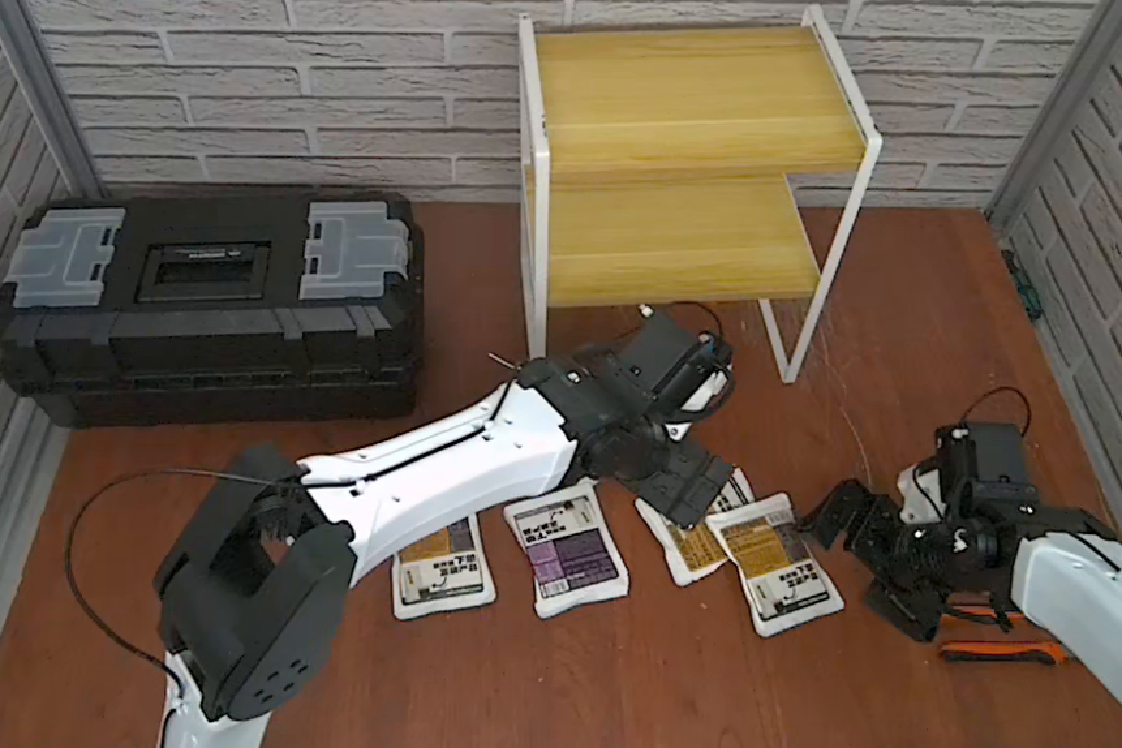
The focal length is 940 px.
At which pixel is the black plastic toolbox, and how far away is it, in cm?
(112, 308), 90.4 cm
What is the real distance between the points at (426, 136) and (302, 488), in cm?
73.9
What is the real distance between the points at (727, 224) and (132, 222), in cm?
62.2
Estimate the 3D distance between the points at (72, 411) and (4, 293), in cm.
14.5
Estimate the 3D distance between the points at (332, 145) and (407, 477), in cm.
74.0
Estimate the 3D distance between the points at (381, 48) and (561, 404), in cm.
61.5
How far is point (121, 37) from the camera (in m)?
1.075
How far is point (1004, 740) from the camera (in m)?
0.836
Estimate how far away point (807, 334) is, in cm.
99.4
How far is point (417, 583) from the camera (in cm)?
90.3
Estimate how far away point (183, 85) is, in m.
1.121
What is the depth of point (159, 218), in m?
0.975
